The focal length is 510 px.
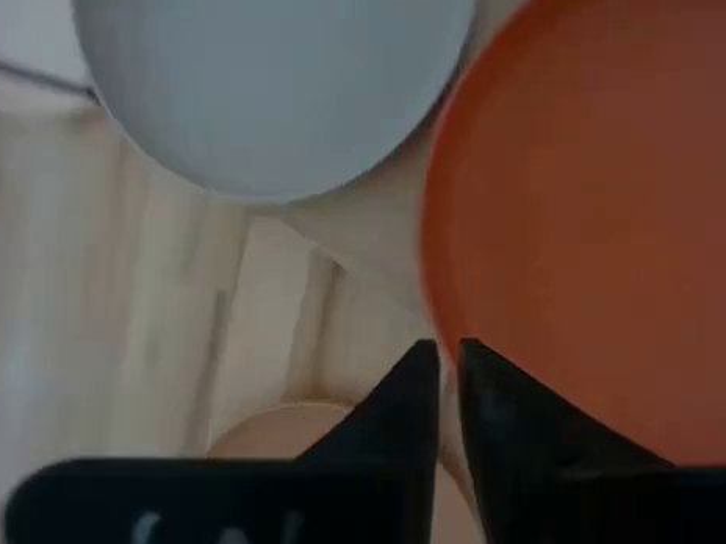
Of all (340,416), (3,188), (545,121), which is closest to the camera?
(545,121)

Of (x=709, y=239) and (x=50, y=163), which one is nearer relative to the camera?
(x=709, y=239)

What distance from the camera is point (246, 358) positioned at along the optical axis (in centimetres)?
31.8

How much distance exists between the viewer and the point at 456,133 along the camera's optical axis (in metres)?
0.196

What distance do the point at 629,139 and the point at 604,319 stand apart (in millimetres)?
76

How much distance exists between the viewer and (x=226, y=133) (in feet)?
0.838

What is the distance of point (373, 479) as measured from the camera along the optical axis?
0.036m

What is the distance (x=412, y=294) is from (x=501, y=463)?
0.573 ft

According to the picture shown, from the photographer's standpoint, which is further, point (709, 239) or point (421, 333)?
point (421, 333)

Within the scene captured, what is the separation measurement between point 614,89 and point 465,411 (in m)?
0.158

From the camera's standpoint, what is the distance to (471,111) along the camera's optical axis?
194 millimetres

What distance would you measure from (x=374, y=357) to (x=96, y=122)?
8.89 inches

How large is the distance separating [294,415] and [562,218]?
17.9cm

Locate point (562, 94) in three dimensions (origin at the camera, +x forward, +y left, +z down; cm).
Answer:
(19.3, -7.8, -7.0)

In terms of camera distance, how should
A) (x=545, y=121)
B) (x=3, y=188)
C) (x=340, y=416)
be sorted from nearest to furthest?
1. (x=545, y=121)
2. (x=340, y=416)
3. (x=3, y=188)

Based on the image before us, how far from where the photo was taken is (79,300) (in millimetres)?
342

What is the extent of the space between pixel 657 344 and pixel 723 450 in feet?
0.165

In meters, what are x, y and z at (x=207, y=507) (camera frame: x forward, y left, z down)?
(0.035, 0.011, 0.016)

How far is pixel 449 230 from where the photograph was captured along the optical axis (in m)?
0.207

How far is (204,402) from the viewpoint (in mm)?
326

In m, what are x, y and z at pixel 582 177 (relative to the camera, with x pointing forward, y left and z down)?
(0.203, -0.091, -0.039)

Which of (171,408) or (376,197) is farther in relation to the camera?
(171,408)

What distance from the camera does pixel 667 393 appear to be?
8.05 inches
